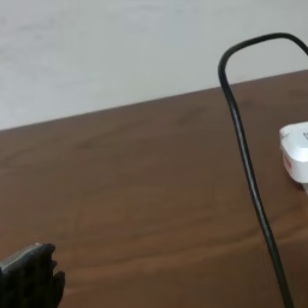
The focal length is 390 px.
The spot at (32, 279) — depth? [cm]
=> roughly 9.7 centimetres
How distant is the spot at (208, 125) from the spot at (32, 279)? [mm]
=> roughly 439 millimetres
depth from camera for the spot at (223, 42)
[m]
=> roughly 0.584 metres
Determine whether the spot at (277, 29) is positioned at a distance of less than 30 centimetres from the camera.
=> no
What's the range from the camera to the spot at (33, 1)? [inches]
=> roughly 22.1 inches
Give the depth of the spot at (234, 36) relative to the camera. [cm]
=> roughly 57.9 centimetres
